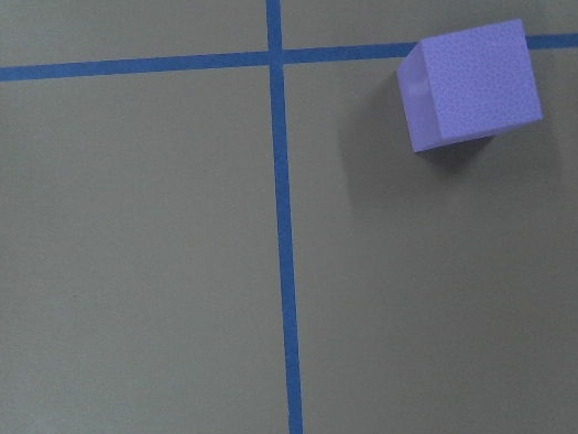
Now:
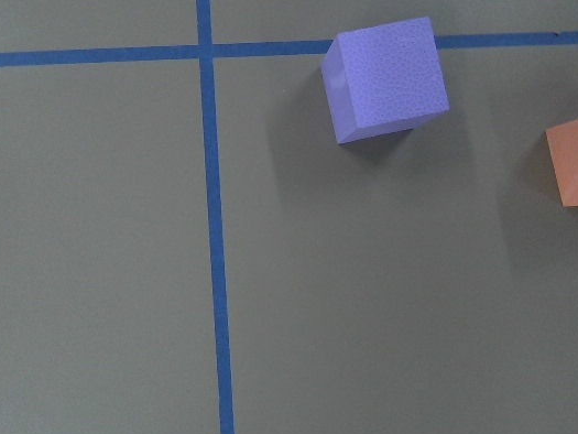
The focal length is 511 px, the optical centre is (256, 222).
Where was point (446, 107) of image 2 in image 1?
[539, 116]
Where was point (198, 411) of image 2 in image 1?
[267, 425]
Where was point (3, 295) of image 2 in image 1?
[75, 305]
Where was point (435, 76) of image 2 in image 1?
[527, 83]
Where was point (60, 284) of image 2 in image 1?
[129, 295]
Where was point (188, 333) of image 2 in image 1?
[257, 346]
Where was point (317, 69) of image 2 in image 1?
[393, 74]
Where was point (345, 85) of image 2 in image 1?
[427, 93]
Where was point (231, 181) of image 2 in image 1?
[302, 191]
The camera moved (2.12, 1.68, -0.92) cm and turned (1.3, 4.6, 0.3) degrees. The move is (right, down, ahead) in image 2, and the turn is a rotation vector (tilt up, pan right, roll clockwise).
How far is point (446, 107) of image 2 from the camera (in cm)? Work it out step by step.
Match in image 1: (539, 116)
Lens distortion: small
With the camera's turn undone = (539, 116) rotated by (-1.3, -4.6, -0.3) degrees = (486, 131)
Shift in x = 486 - 446 = 40 px
Pixels from centre = 486 - 256 = 230 px
Depth = (focal length * move right - pixels from centre * move ahead) / shift = (511 * 2.12 - 230 * (-0.92)) / 40 = (1083.32 - (-211.6)) / 40 = 1294.92 / 40 = 32.4 cm
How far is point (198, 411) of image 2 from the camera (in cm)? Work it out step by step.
Match in image 1: (267, 425)
Lens distortion: small
With the camera's turn undone = (267, 425) rotated by (-1.3, -4.6, -0.3) degrees = (227, 439)
Shift in x = 227 - 198 = 29 px
Pixels from centre = 227 - 256 = -29 px
Depth = (focal length * move right - pixels from centre * move ahead) / shift = (511 * 2.12 - (-29) * (-0.92)) / 29 = (1083.32 - 26.68) / 29 = 1056.64 / 29 = 36.4 cm
